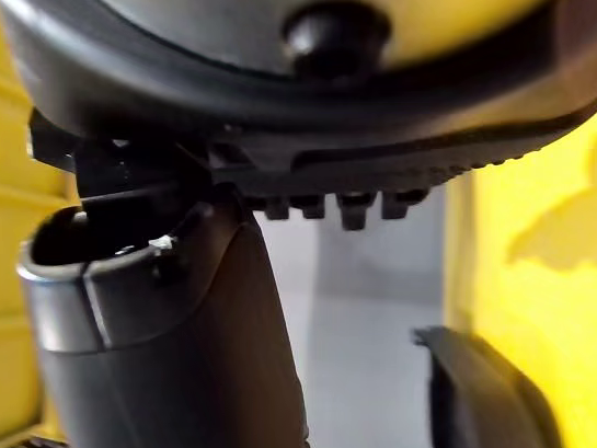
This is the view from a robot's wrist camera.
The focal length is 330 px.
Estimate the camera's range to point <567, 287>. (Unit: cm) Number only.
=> 12.7
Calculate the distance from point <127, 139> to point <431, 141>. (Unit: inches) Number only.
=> 2.3
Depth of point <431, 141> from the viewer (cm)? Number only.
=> 6.7
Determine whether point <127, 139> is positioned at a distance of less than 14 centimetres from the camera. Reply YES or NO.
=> YES
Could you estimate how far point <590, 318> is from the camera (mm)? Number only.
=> 114
